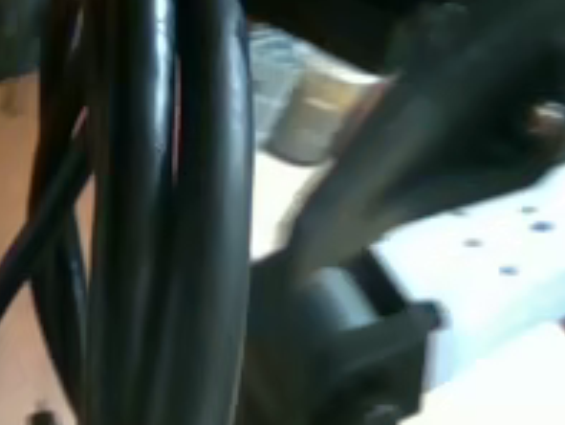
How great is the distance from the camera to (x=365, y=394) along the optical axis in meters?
0.382

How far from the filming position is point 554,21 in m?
0.155

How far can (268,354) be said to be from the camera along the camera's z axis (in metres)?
0.383

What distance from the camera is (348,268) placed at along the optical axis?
39.8cm

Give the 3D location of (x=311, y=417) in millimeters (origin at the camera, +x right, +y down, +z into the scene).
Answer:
(10, 83, 380)

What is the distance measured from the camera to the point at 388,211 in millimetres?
158

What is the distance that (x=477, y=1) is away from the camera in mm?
148

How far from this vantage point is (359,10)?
0.200 metres

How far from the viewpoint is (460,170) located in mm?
172

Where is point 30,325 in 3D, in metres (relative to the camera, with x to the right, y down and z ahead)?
(-0.145, 0.065, 0.519)

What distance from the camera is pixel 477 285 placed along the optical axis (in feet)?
1.284
